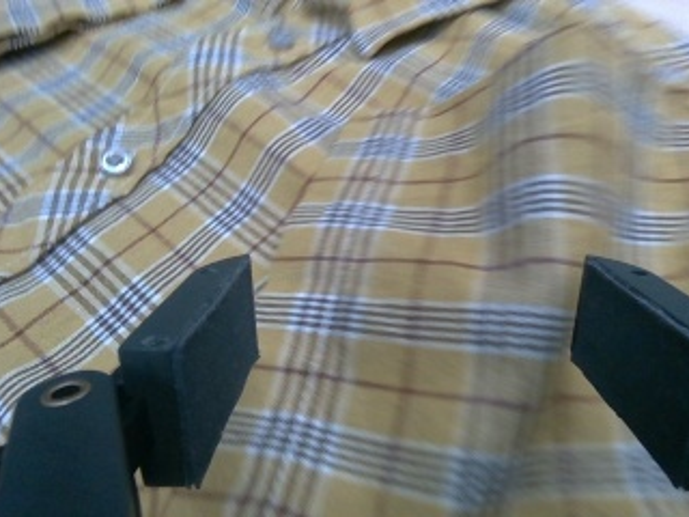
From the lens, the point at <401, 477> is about 10 centimetres away.
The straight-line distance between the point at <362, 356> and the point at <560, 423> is 5 centimetres.
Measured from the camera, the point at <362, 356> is 11 centimetres away.
